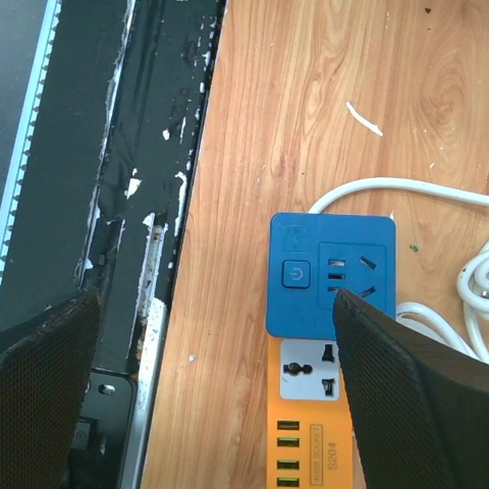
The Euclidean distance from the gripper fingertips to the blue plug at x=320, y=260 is 7.3 centimeters.
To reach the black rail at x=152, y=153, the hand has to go left.
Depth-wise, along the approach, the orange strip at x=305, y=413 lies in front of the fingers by 0.6 centimeters.
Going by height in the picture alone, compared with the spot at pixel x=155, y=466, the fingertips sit higher.
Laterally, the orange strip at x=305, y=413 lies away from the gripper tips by 4.7 centimeters right.
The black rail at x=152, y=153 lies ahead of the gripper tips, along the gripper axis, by 16.7 centimeters.
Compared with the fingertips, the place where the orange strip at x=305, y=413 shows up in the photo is lower.
